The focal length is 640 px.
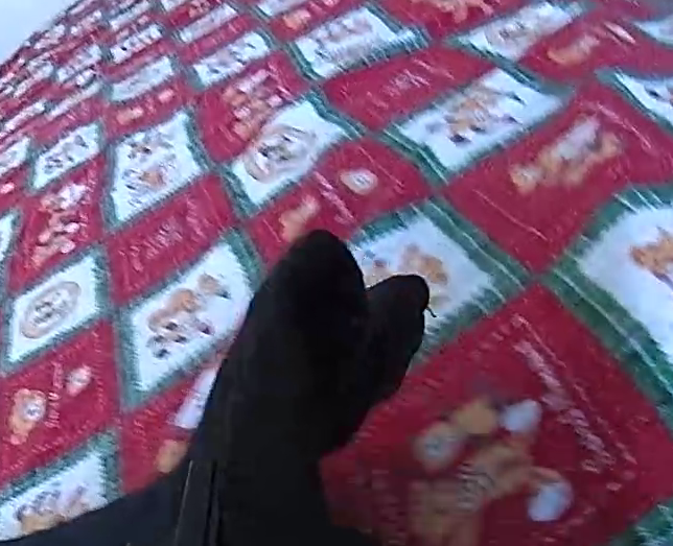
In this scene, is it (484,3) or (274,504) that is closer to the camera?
(274,504)

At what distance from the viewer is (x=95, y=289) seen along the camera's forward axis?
1.320ft

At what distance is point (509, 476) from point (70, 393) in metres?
0.262

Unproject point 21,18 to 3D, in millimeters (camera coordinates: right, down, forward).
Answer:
(-1138, -975, 2048)

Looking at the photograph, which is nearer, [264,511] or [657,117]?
[264,511]

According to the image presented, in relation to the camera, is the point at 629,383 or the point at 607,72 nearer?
the point at 629,383

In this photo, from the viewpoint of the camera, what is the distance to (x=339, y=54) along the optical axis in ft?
1.653

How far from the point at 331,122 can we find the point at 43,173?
0.339 meters

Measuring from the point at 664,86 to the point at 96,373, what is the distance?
33.4cm

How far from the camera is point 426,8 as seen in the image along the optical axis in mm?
514

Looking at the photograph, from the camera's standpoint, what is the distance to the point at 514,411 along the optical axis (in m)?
0.173

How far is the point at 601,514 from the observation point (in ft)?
0.436

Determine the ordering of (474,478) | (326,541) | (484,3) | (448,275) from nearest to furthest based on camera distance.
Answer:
(326,541), (474,478), (448,275), (484,3)

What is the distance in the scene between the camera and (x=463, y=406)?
0.186 meters

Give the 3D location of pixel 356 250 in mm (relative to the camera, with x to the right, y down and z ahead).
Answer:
(9, -10, 287)

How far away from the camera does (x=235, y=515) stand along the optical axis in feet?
0.304

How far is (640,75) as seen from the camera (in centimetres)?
29.0

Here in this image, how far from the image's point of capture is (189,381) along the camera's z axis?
0.952 ft

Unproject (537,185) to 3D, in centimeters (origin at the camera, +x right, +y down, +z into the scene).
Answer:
(8.3, -3.6, 25.2)

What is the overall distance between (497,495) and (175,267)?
26.8cm

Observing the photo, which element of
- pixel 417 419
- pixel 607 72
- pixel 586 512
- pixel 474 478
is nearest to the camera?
pixel 586 512

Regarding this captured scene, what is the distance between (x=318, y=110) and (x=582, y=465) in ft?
1.120

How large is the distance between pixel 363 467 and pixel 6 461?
0.752ft
